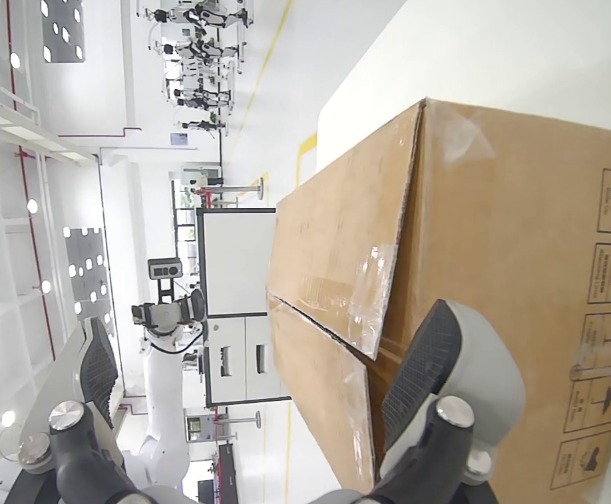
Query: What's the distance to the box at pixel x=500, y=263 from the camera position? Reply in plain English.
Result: It's roughly 0.177 metres from the lens.
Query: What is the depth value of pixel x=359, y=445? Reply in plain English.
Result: Pixel x=359, y=445 sits about 0.155 metres away.
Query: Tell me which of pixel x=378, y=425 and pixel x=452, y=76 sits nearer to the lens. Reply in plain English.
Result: Looks like pixel x=378, y=425.
